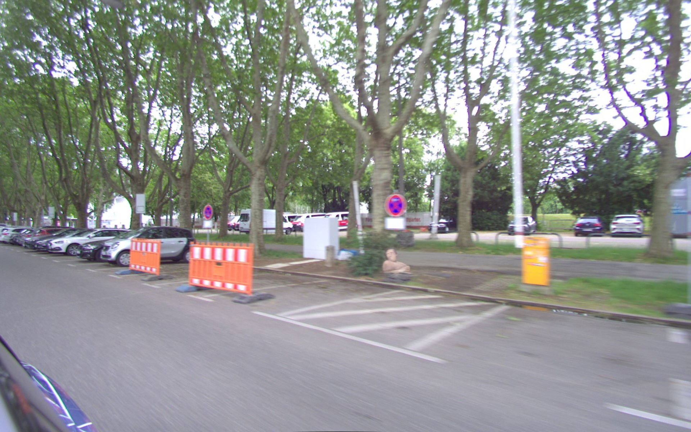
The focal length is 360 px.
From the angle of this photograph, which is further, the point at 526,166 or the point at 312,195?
the point at 312,195

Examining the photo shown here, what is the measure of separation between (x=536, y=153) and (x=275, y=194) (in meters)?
24.1

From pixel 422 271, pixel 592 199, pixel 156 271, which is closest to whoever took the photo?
pixel 156 271

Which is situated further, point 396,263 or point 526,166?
point 526,166

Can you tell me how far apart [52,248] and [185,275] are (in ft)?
40.0

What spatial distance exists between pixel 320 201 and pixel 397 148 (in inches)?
842

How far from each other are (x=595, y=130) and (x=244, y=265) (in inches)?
1351

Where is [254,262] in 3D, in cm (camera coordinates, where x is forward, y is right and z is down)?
(724, -173, 93)

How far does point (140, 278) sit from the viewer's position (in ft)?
34.2

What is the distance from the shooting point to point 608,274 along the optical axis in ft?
33.0

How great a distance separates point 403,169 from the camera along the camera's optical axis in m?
41.3

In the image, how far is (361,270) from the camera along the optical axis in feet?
35.1

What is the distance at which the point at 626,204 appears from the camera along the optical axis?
94.6 ft

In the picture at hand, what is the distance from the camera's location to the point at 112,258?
13.3 metres

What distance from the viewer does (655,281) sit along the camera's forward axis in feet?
28.2

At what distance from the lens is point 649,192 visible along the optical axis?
91.3 feet

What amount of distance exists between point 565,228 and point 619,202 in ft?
18.0

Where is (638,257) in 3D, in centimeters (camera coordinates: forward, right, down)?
(1257, 1044, 145)

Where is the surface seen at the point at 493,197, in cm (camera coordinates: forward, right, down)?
(3529, 1512, -161)

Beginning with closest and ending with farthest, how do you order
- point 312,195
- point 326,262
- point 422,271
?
point 422,271, point 326,262, point 312,195

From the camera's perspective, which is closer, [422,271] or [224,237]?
[422,271]

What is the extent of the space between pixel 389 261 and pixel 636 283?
5.94 m

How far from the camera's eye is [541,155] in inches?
1205
